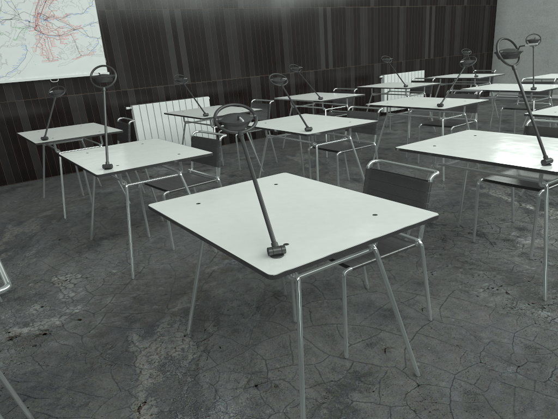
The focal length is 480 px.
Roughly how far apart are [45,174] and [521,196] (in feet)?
16.1

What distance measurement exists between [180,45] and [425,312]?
5.01 meters

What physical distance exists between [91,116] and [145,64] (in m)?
0.93

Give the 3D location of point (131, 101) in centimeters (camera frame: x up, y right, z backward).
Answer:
(132, -181, -592)

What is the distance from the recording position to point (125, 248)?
10.9 ft

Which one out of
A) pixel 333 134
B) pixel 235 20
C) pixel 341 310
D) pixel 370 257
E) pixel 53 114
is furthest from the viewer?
pixel 235 20

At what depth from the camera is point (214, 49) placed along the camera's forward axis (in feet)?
21.0

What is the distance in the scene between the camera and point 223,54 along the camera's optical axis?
6500 millimetres

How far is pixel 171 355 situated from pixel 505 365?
1.37 metres

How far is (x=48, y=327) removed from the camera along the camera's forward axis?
239cm

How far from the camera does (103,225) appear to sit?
3803 millimetres

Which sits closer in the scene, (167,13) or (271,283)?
(271,283)

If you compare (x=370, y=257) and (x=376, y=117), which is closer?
(x=370, y=257)

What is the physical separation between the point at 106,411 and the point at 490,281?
1929 millimetres

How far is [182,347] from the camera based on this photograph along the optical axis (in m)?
2.15

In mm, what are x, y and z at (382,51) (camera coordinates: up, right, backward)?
(2670, 1757, -8179)

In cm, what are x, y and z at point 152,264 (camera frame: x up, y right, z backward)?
(-35, -79, -302)

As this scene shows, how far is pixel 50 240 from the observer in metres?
3.56

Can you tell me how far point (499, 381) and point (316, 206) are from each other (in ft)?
3.11

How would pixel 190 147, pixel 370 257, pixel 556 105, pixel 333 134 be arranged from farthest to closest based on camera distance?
1. pixel 556 105
2. pixel 333 134
3. pixel 190 147
4. pixel 370 257

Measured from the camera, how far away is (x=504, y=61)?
84.1 inches

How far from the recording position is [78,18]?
5.28 m
